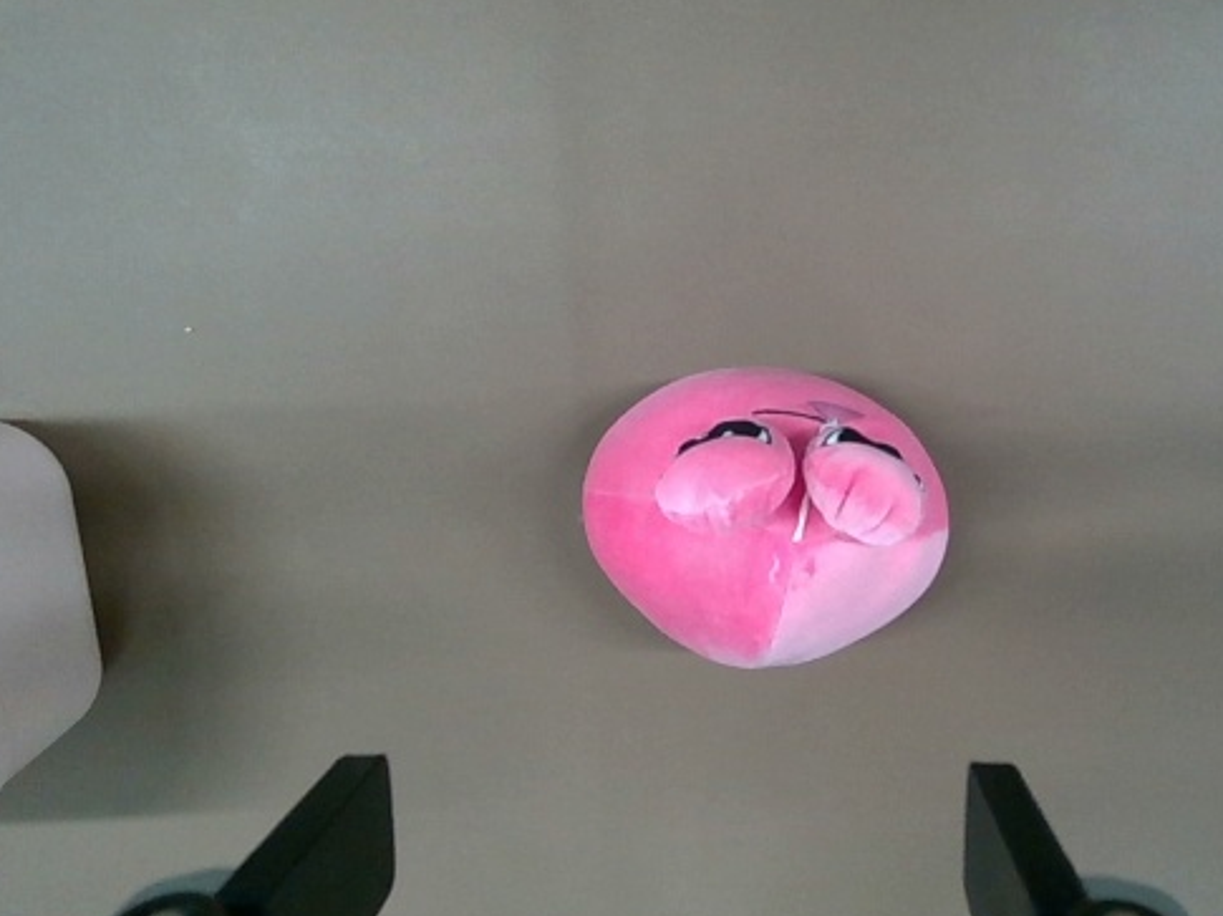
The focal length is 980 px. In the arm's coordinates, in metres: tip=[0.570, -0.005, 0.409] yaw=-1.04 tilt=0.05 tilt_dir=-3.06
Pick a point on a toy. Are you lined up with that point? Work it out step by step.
Toy: at (694, 513)
Going straight down, the gripper lands at: (733, 495)
Gap right in the picture ≈ -0.016 m
Gap up in the picture ≈ -0.009 m
Picture right, in the arm's axes = (cos(yaw), sin(yaw)) = (cos(-1.04), sin(-1.04)) = (0.506, -0.862)
Picture up, in the arm's axes = (-sin(yaw), cos(yaw)) = (0.862, 0.506)
Move = gap right × picture right + gap up × picture up = -0.016 × (0.506, -0.862) + (-0.009) × (0.862, 0.506) = (-0.016, 0.009) m
New position = tip + move = (0.570, -0.005) + (-0.016, 0.009) = (0.554, 0.004) m
Distance to move = √((-0.016)² + 0.009²) = 0.018 m
Lined up (within 0.02 m)? 0.018 < 0.02, so yes
